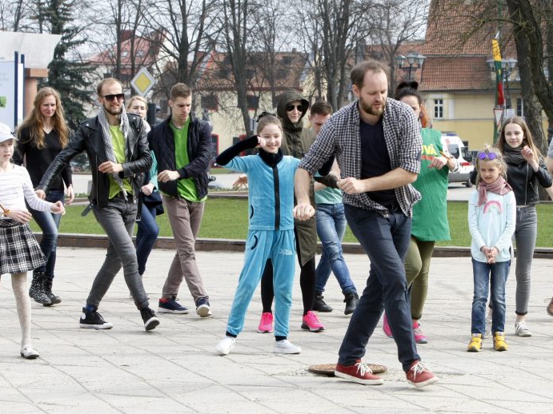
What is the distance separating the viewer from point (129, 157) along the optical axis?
28.0 ft

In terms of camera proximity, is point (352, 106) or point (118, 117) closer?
point (352, 106)

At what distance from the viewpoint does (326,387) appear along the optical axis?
20.1 ft

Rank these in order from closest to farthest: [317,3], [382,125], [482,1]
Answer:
[382,125]
[482,1]
[317,3]

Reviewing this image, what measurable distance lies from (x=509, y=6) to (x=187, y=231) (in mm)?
17855

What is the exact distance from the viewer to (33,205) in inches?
300

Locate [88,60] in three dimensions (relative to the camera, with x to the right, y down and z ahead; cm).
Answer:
(-1047, -818, 6026)

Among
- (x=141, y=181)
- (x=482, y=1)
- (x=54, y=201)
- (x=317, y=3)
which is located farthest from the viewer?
(x=317, y=3)

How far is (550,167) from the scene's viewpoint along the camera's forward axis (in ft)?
29.1

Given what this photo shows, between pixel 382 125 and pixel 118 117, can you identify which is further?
pixel 118 117

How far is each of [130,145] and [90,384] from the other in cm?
274

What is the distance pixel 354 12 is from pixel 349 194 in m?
45.5

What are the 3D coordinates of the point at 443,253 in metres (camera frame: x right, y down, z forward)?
(2.31, 0.65, 14.78)

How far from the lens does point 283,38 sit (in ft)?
176

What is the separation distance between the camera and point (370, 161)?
605 centimetres

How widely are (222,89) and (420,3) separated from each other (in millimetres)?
31647

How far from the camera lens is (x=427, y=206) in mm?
7588

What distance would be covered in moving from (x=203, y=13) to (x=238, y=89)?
4084 mm

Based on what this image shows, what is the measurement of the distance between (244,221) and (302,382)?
14.5 meters

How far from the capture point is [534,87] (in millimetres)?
25185

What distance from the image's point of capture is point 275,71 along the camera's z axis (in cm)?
6025

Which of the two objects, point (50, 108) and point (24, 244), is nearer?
point (24, 244)

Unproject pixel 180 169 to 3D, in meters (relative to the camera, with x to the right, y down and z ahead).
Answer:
(-0.77, -0.31, 8.71)
